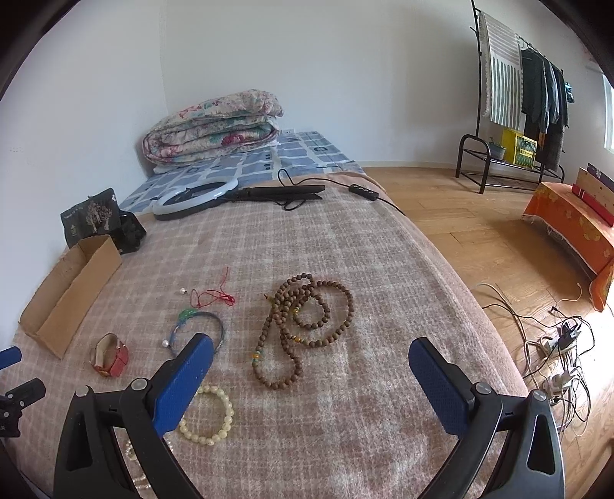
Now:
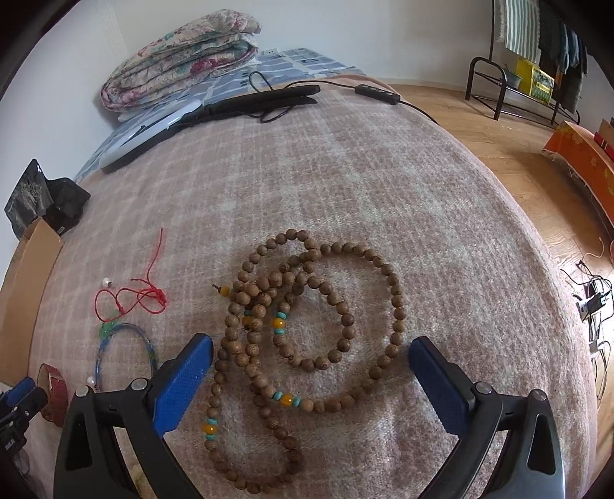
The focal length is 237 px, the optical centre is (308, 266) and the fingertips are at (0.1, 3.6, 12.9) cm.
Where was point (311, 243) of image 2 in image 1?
[312, 279]
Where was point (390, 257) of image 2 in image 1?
[350, 288]
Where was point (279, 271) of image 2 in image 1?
[297, 290]
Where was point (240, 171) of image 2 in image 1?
[274, 242]
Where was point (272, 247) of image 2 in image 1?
[294, 281]
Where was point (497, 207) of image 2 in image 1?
[420, 263]
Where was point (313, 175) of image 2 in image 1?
[316, 249]
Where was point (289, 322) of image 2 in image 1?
[300, 312]
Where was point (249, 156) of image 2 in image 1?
[279, 233]
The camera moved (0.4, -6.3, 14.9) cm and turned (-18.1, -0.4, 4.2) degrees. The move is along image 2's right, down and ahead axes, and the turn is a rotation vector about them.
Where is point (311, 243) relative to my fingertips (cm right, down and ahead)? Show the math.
In image 1: (312, 279)
Lens distortion: small
Without the rotation = (312, 279) rotated by (18.1, 0.4, -4.2) degrees = (312, 202)
Shift in y = 202 - 243 = -41 px
Pixels from centre = 202 - 266 = -64 px
Depth = (focal length * move down - pixels from centre * move ahead) / shift = (237 * (-6.3) - (-64) * 14.9) / (-41) = (-1493.1 - (-953.6)) / (-41) = -539.5 / (-41) = 13.2 cm
Right of the camera = (x - centre x) * depth / focal length = (311 - 308) * 13.2 / 237 = 0.2 cm
Down from the camera = (y - centre y) * depth / focal length = (243 - 266) * 13.2 / 237 = -1.3 cm
Offset = (right, down, depth) - fingertips = (0.2, -1.3, 13.2) - (0.1, 3.6, 12.9) = (0.1, -4.9, 0.3) cm
Between the fingers? no
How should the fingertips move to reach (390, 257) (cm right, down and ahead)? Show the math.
In image 1: (350, 288)
Lens distortion: small
Without the rotation = (350, 288) rotated by (18.1, 0.4, -4.2) degrees = (351, 209)
Shift in y = 209 - 257 = -48 px
Pixels from centre = 209 - 266 = -57 px
Depth = (focal length * move down - pixels from centre * move ahead) / shift = (237 * (-6.3) - (-57) * 14.9) / (-48) = (-1493.1 - (-849.3)) / (-48) = -643.8 / (-48) = 13.4 cm
Right of the camera: about 4.8 cm
Down from the camera: about -0.5 cm
Offset = (right, down, depth) - fingertips = (4.8, -0.5, 13.4) - (0.1, 3.6, 12.9) = (4.7, -4.1, 0.5) cm
Between the fingers? no
